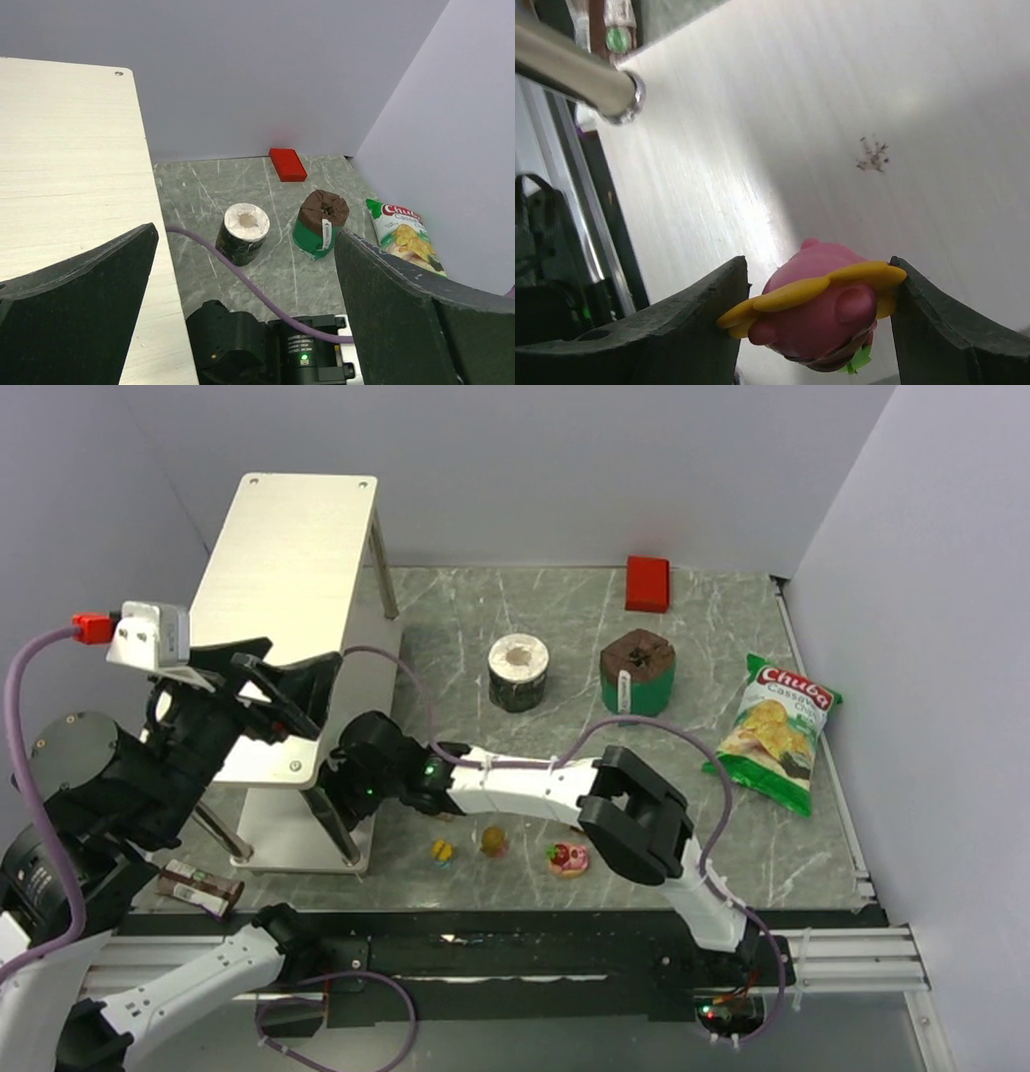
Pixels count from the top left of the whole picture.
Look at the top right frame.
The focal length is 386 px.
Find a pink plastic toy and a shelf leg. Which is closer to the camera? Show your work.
Pink plastic toy: at (825, 314), depth ~ 10.7 cm
Shelf leg: at (569, 70), depth ~ 16.7 cm
Comparison: 10.7 < 16.7
Answer: pink plastic toy
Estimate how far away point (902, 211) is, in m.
0.169
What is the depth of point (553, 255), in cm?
27.5
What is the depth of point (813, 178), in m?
0.179
